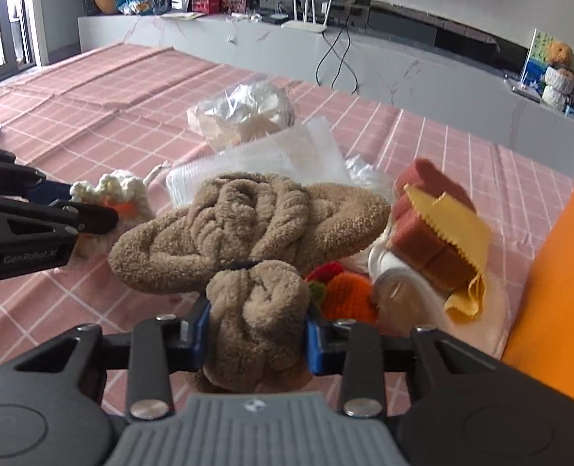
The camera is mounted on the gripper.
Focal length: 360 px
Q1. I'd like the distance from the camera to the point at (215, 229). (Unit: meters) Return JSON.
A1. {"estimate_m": 0.128}

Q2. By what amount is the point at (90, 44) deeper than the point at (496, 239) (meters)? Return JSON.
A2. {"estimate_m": 1.669}

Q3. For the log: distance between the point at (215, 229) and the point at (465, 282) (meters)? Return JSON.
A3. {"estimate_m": 0.202}

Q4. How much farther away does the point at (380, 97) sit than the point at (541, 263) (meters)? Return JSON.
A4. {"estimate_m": 1.201}

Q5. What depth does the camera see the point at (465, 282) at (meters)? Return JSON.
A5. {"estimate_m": 0.247}

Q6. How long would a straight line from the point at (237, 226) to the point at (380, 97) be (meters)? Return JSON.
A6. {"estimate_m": 1.515}

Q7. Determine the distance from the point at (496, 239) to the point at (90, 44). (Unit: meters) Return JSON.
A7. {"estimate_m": 2.637}

